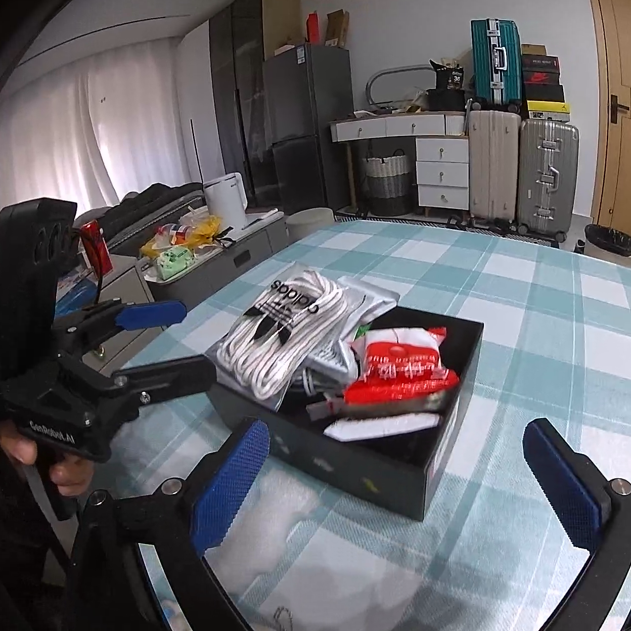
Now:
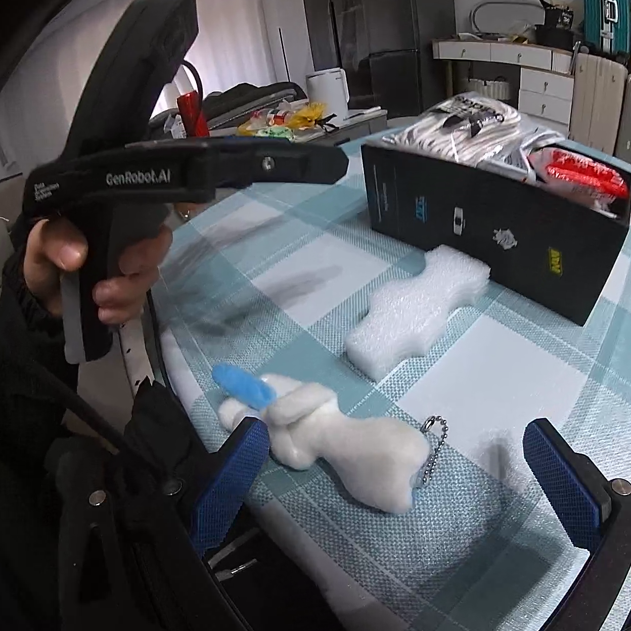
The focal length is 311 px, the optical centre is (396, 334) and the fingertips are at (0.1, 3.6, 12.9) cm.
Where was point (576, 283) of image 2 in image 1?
[398, 500]
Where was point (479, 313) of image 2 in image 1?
[317, 525]
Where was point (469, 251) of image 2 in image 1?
[302, 466]
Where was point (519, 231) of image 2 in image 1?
[331, 460]
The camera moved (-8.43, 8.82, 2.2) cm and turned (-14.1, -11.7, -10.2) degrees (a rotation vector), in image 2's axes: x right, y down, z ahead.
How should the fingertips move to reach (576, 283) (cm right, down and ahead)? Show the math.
Same point in image 1: (398, 500)
Lens distortion: too large to triangulate
Estimated depth: about 16.3 cm
Right of the camera: about 10.9 cm
Down from the camera: about -3.1 cm
Offset = (right, down, depth) - fingertips = (10.9, -3.1, 16.3) - (0.1, 3.6, 12.9) = (10.8, -6.7, 3.4) cm
Between the fingers? no
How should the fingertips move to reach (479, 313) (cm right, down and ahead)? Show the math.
Same point in image 1: (317, 525)
Lens distortion: too large to triangulate
Estimated depth: about 19.0 cm
Right of the camera = (x - centre x) * depth / focal length = (479 - 396) * 19.0 / 311 = 5.1 cm
Down from the camera = (y - centre y) * depth / focal length = (313 - 334) * 19.0 / 311 = -1.3 cm
Offset = (right, down, depth) - fingertips = (5.1, -1.3, 19.0) - (0.1, 3.6, 12.9) = (5.0, -4.9, 6.1) cm
Between the fingers? no
